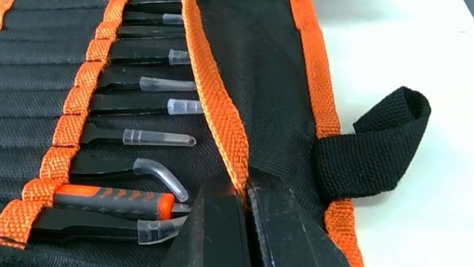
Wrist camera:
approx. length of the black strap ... 43 millimeters
